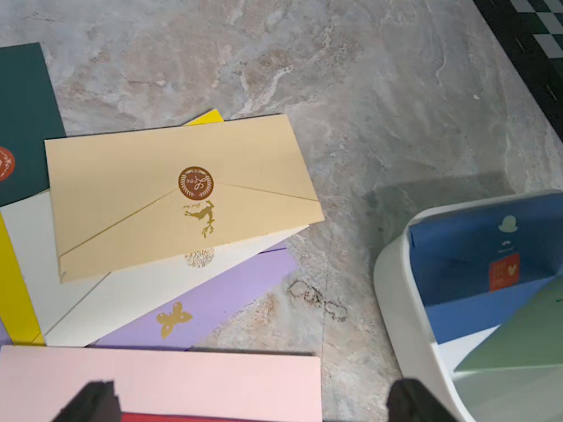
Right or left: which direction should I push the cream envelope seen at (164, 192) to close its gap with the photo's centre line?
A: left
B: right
B
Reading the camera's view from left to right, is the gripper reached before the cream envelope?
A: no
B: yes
A
